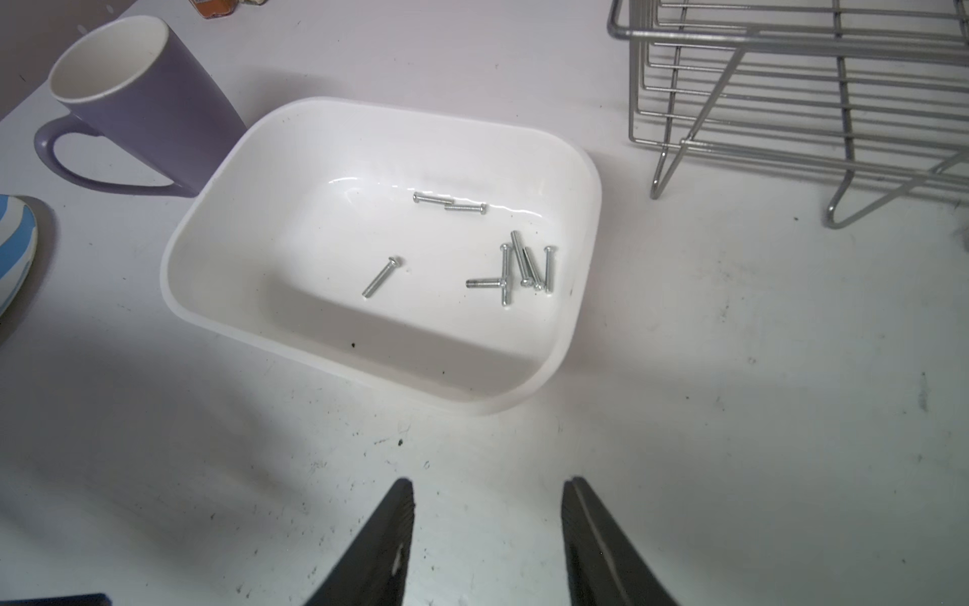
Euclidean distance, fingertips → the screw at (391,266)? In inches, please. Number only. 7.4
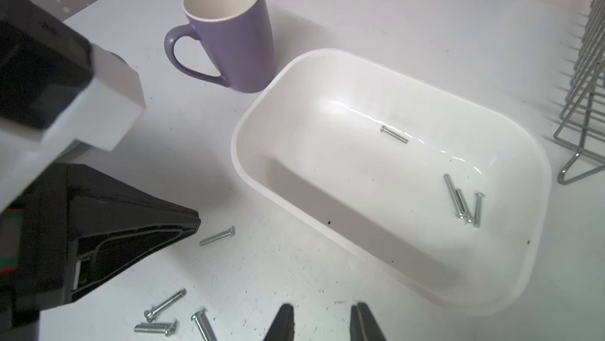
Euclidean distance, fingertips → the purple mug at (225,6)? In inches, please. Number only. 12.2
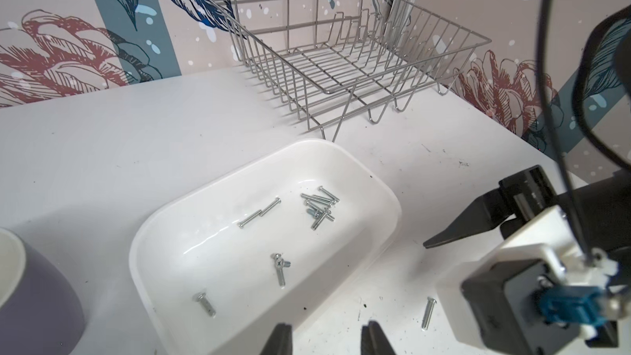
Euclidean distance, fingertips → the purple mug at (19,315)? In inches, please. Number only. 8.0
